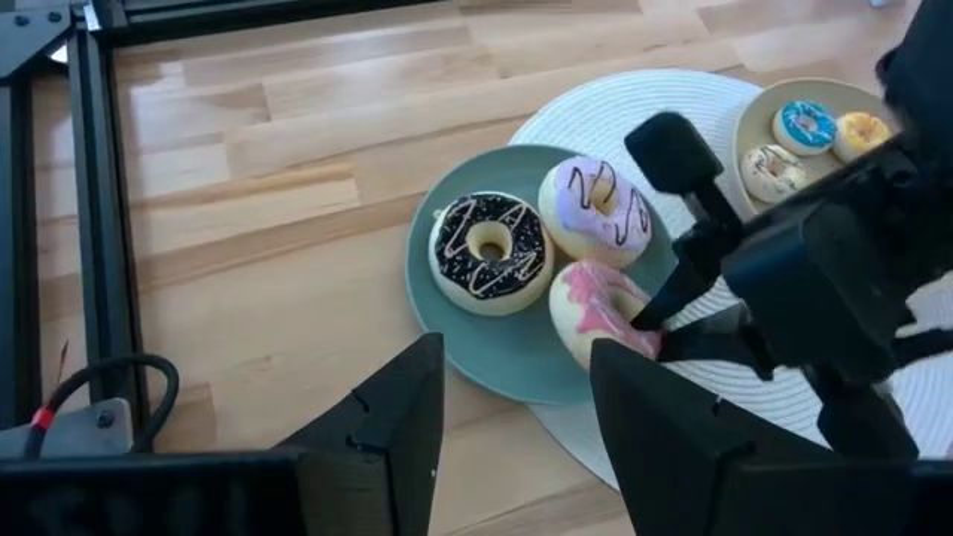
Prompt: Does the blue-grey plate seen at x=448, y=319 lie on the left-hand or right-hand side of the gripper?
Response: left

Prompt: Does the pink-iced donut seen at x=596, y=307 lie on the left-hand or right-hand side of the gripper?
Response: right

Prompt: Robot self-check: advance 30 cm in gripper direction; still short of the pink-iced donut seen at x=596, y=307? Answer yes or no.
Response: no

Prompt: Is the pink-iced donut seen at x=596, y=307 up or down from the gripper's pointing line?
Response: down

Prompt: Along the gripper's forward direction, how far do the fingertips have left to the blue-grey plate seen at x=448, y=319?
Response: 18.6 cm

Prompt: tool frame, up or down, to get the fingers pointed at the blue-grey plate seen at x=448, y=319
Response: down

